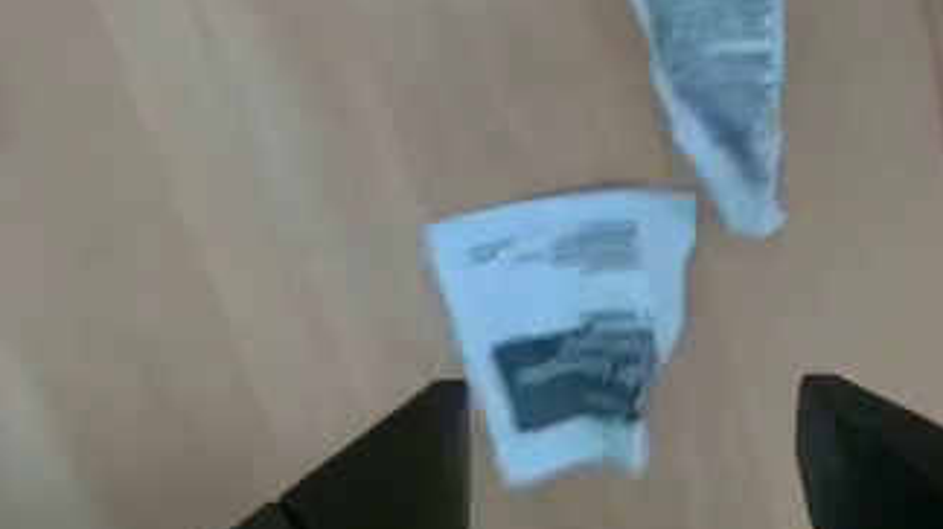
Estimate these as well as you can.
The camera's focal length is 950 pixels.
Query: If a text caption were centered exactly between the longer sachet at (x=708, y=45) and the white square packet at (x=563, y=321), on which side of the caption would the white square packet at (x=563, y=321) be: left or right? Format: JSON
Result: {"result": "left"}
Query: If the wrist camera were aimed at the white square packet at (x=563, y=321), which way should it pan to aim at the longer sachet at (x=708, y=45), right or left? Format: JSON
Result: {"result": "right"}
